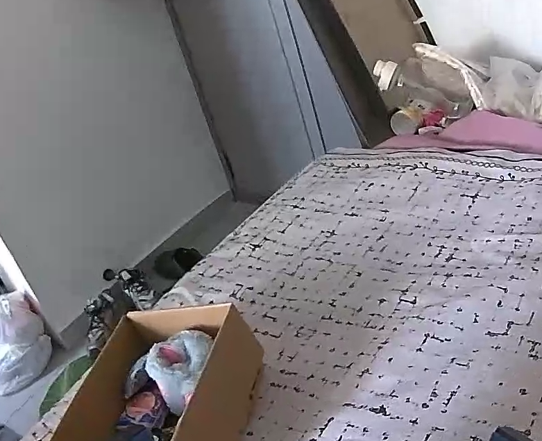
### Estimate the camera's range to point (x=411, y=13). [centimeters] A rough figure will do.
129cm or so.

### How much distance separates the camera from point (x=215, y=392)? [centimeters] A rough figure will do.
The depth is 46cm.

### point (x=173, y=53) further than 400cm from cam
no

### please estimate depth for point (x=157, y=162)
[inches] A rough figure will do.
The camera is 74in from point (x=157, y=162).

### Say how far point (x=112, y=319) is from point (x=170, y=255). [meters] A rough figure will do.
Roughly 0.31m.

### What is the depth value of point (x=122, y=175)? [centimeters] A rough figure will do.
The camera is 176cm from point (x=122, y=175).

